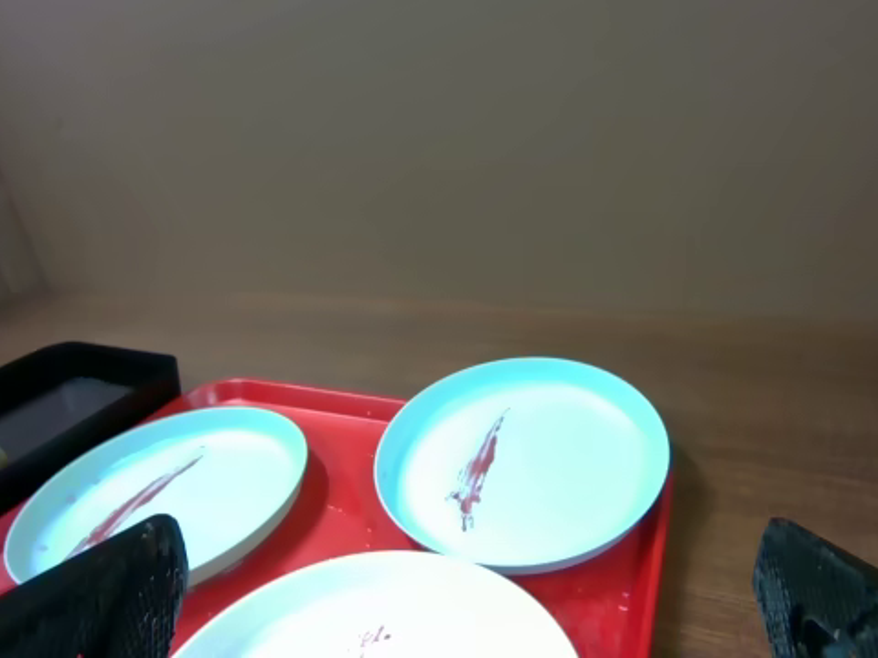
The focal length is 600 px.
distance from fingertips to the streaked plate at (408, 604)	0.23 metres.
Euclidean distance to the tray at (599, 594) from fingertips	0.24 metres.
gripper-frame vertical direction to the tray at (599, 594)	Down.
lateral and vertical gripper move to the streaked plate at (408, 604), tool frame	0.03 metres to the left, 0.18 metres down.
